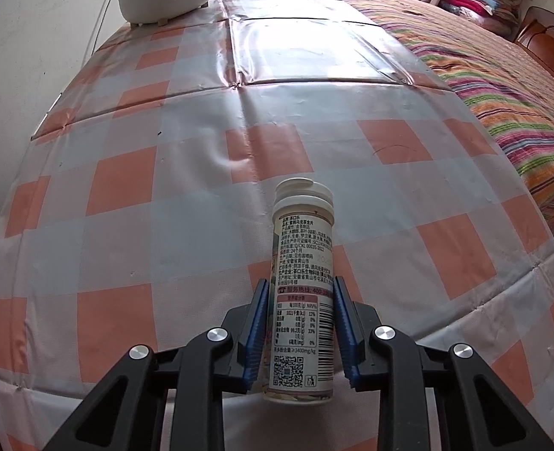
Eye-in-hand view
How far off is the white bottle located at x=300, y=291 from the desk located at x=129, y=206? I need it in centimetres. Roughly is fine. 13
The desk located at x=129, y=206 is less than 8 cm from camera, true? no
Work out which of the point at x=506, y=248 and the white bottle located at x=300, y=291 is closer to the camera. white bottle located at x=300, y=291
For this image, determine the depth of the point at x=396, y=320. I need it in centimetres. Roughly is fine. 13
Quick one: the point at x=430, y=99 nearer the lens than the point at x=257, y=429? no
